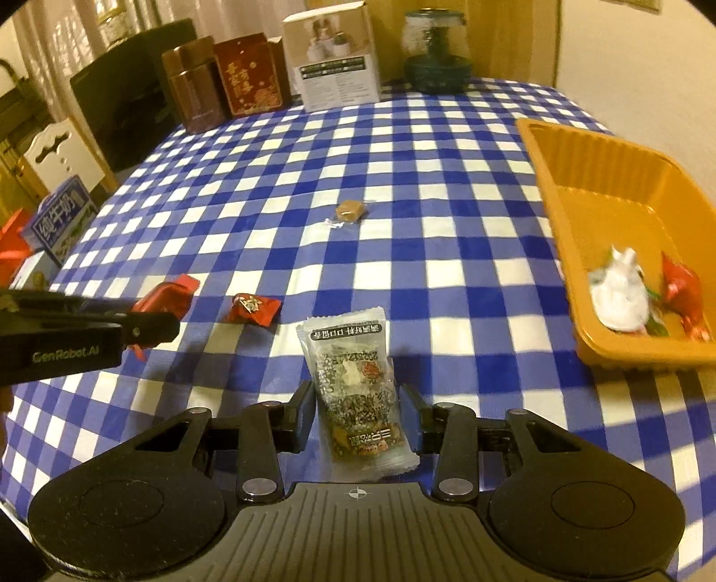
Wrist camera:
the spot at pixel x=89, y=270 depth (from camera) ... 332 mm
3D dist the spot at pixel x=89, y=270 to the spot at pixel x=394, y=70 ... 642 mm
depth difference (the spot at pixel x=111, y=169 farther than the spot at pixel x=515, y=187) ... 491 mm
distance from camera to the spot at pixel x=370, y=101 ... 493 mm
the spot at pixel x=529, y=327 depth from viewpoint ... 204 mm
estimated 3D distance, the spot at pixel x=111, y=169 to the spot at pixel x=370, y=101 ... 858 mm
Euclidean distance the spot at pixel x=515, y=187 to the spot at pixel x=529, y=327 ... 175 mm
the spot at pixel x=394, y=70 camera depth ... 550 mm
